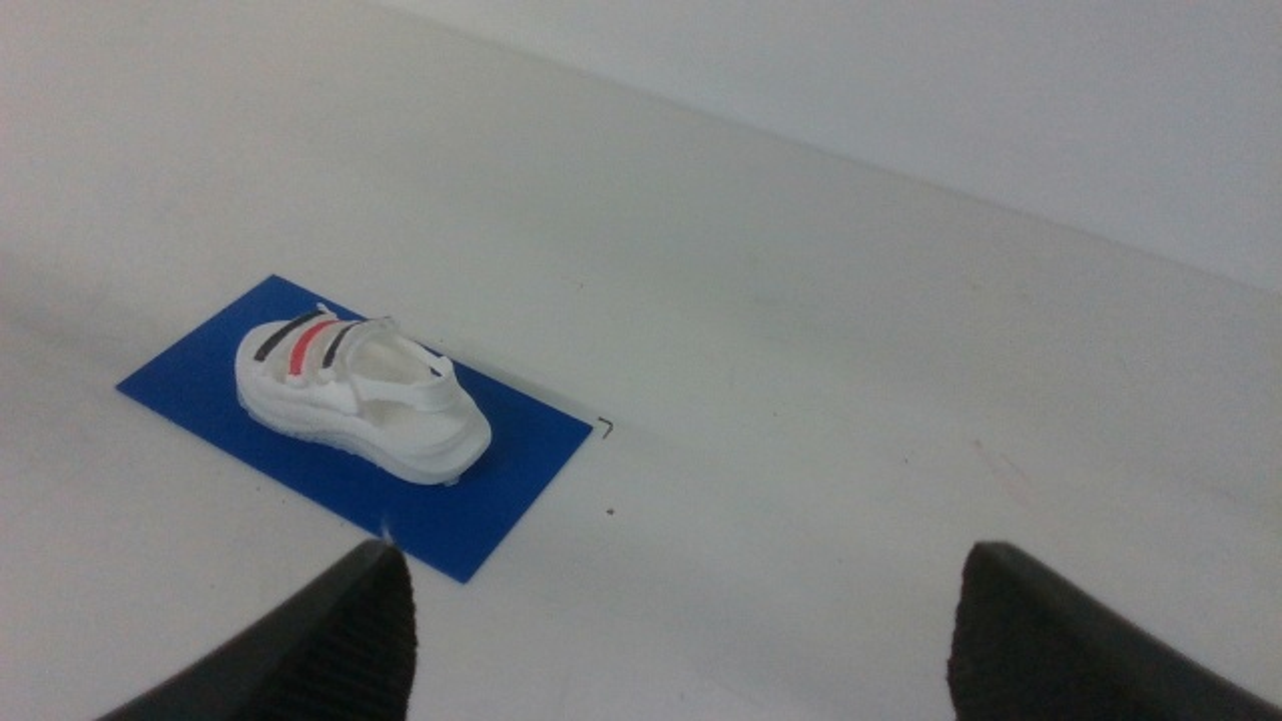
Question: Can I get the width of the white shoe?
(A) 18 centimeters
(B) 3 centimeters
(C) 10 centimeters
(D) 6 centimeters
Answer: D

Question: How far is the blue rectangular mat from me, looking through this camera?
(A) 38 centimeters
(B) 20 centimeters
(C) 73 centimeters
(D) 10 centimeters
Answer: A

